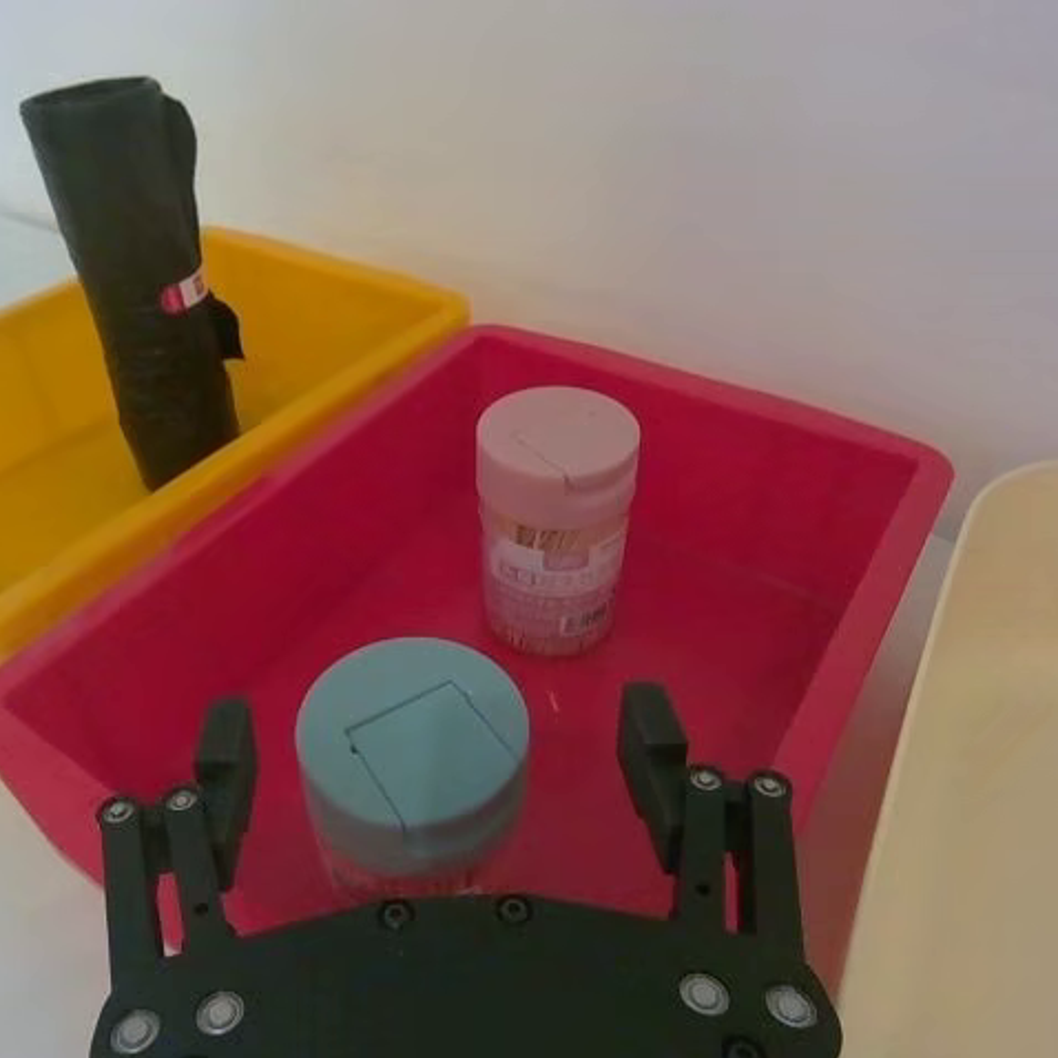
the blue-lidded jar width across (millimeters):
46
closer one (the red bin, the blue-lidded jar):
blue-lidded jar
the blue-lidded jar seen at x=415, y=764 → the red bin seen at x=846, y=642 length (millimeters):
113
